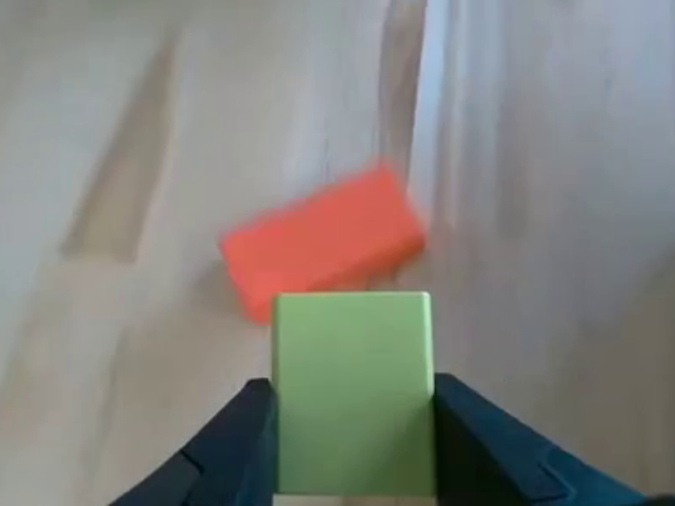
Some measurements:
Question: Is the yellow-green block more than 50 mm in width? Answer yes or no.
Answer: No

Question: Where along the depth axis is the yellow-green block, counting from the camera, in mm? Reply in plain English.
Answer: 104 mm or so.

